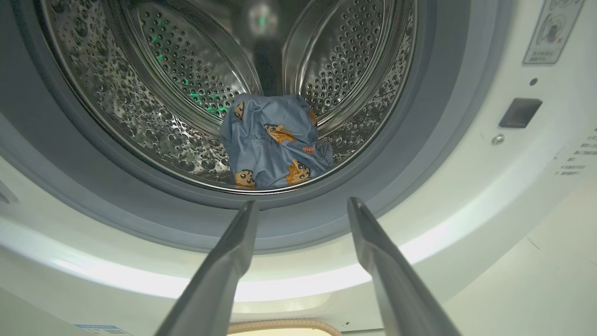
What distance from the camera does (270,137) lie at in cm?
31.7

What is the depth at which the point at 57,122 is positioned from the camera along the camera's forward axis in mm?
172

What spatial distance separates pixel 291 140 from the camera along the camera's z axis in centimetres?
31.6

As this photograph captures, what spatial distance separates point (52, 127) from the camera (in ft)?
0.548

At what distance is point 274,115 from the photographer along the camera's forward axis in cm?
30.0
